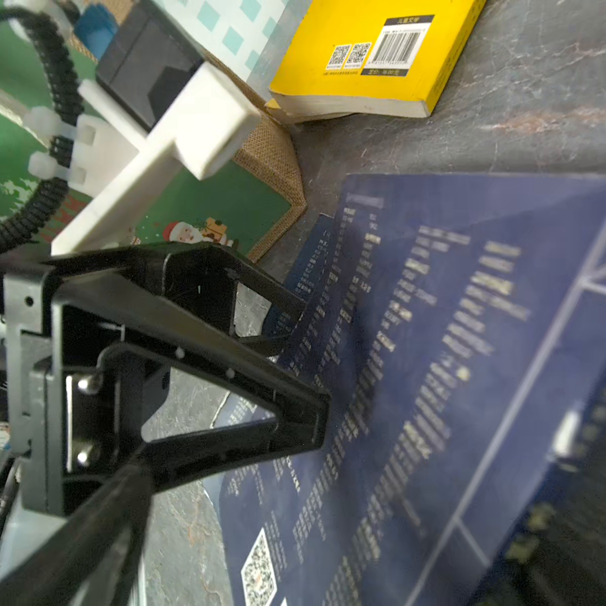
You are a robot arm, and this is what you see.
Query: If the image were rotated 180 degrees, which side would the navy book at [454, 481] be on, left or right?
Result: left
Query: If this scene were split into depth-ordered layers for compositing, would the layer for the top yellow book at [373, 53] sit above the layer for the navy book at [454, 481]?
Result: no
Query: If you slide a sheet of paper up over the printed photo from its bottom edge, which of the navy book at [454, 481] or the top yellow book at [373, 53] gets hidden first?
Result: the navy book
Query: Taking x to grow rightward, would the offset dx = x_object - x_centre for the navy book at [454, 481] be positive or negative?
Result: positive
